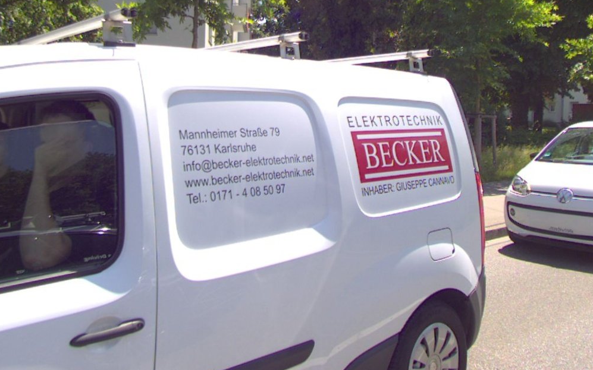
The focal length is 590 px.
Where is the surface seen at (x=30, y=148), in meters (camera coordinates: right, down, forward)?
(-0.79, -0.10, 1.71)

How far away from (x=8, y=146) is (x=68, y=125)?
0.69 feet

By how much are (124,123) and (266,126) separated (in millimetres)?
641

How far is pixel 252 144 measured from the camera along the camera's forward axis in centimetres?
224

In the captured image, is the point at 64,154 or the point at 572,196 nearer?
the point at 64,154

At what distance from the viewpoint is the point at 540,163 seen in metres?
7.26

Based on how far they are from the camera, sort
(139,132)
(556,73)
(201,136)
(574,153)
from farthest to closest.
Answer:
(556,73) > (574,153) > (201,136) > (139,132)

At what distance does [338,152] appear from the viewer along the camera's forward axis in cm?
256

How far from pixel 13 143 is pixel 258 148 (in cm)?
92

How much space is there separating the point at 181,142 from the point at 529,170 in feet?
19.5

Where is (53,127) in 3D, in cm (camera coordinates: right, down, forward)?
(-84, -19, 198)

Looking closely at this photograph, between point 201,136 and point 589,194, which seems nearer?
point 201,136

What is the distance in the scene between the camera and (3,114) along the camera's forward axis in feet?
5.40

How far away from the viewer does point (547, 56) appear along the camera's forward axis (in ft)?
83.7

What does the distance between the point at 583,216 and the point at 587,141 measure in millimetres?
2284

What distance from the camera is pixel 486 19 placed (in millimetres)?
13272

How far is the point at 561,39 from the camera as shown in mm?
24805

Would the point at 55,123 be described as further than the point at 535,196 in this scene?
No

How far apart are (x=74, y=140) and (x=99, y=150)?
0.29 feet

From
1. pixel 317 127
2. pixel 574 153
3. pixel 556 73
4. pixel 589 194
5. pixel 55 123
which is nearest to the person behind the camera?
pixel 55 123

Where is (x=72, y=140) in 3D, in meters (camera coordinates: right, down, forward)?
(-0.77, -0.15, 1.97)

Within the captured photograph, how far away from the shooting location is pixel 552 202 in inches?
262

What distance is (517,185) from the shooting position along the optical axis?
23.4ft
